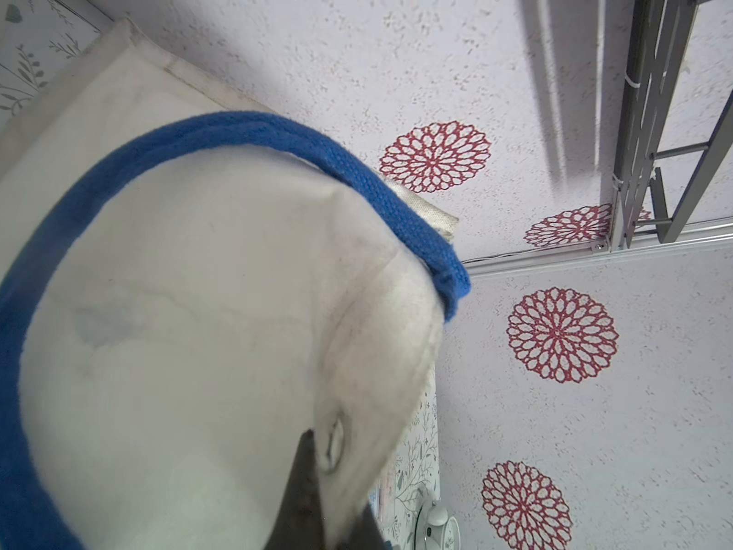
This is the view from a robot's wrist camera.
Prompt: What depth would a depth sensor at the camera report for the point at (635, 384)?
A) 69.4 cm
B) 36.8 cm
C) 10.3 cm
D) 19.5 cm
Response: A) 69.4 cm

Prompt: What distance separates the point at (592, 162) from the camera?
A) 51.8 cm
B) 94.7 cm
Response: A) 51.8 cm

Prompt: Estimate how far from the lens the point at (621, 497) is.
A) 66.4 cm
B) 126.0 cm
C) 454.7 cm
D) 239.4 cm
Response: A) 66.4 cm

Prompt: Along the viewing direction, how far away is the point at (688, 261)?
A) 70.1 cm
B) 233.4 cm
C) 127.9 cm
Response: A) 70.1 cm

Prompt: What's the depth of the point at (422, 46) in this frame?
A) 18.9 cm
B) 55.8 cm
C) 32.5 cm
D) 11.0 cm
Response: C) 32.5 cm

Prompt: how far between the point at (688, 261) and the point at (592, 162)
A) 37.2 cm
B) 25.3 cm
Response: A) 37.2 cm

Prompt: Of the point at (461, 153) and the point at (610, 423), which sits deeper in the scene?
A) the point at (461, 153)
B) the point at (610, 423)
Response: B) the point at (610, 423)

